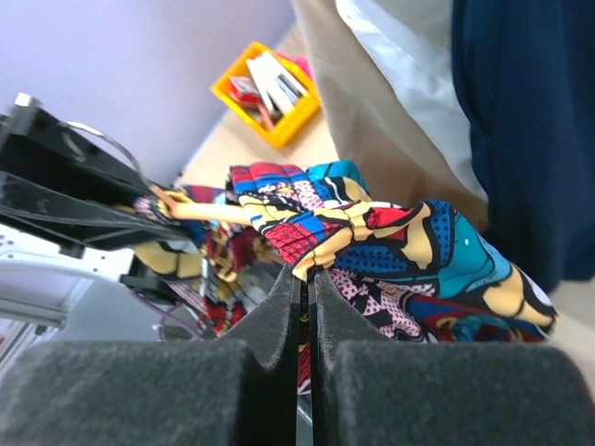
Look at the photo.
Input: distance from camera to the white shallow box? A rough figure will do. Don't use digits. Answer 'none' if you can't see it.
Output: none
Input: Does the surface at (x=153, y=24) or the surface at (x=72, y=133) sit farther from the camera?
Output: the surface at (x=153, y=24)
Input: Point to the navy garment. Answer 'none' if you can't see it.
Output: (x=577, y=122)
